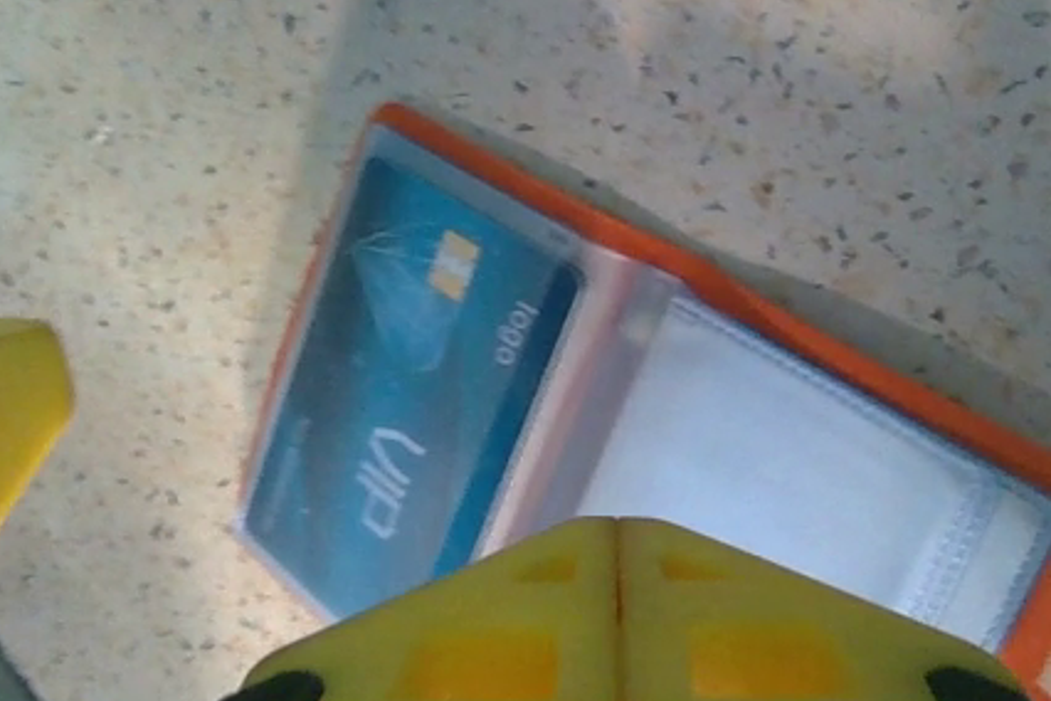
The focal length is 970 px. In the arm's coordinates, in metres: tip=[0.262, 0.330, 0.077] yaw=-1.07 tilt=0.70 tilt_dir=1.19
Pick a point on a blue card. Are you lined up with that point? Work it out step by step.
Blue card: pixel (440, 309)
Going straight down, the gripper lands at: (796, 466)
Error right in the picture ≈ -0.065 m
Error up in the picture ≈ 0.022 m
Picture right, in the arm's axes = (cos(yaw), sin(yaw)) = (cos(-1.07), sin(-1.07)) = (0.480, -0.877)
Picture up, in the arm's axes = (-sin(yaw), cos(yaw)) = (0.877, 0.480)
Move = error right × picture right + error up × picture up = -0.065 × (0.480, -0.877) + 0.022 × (0.877, 0.480) = (-0.012, 0.068) m
Goal = tip + move = (0.262, 0.330) + (-0.012, 0.068) = (0.250, 0.398) m
Length of the move = √((-0.012)² + 0.068²) = 0.069 m
Lined up (within 0.02 m)? 0.069 ≥ 0.02, so no
